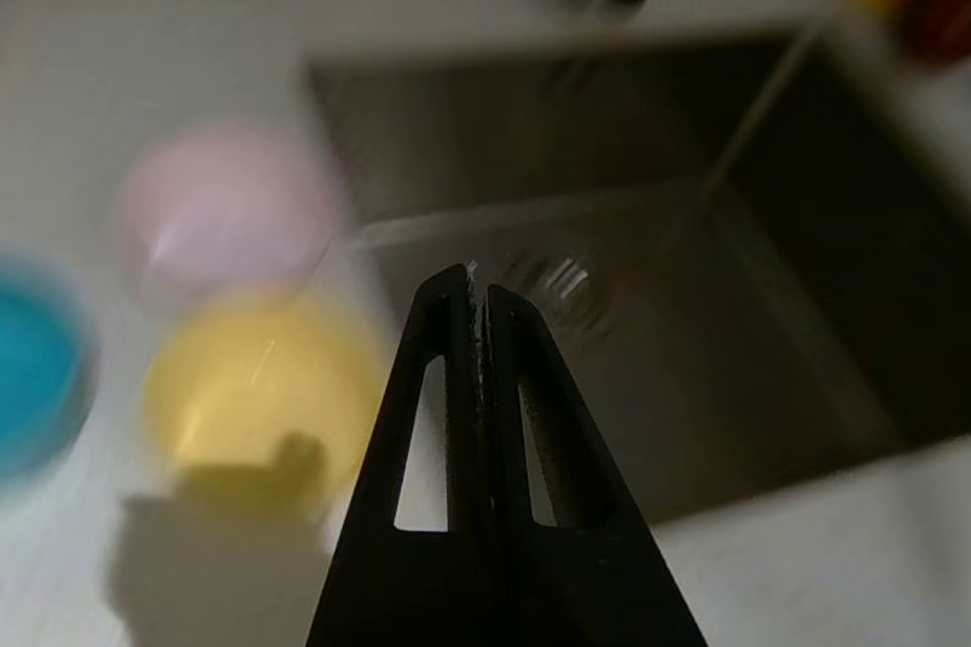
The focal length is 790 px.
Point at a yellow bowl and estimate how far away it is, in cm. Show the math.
Position in the image: (265, 382)
Edge pixels: (256, 509), (269, 297)
Size in the image = sqrt((269 - 256)^2 + (509 - 297)^2) = 212 px
Actual size: about 11.2 cm
Depth = focal length * actual size / size in the image = 790 * 11.2 / 212 = 41.7 cm
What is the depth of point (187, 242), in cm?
49.5
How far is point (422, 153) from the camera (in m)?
0.726
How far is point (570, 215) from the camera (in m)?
0.859
